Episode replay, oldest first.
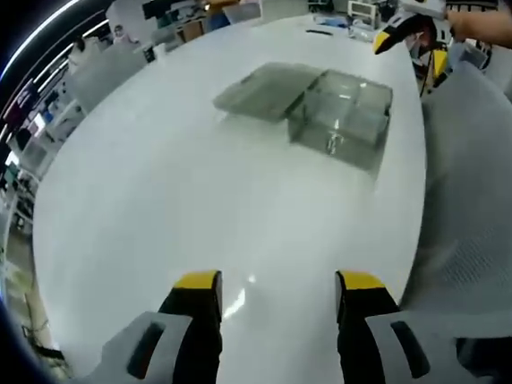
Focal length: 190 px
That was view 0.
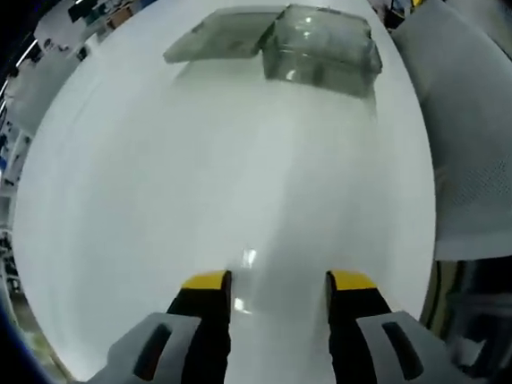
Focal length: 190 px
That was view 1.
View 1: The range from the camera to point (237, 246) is 5.2 in.
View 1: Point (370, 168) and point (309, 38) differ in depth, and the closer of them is point (370, 168).
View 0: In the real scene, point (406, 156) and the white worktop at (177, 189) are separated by 12.5 in, point to point.
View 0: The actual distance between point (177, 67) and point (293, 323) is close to 29.9 in.
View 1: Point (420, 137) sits 5.6 in from the camera.
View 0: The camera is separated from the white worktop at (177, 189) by 9.2 in.
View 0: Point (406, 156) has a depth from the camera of 7.9 in.
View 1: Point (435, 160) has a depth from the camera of 5.6 in.
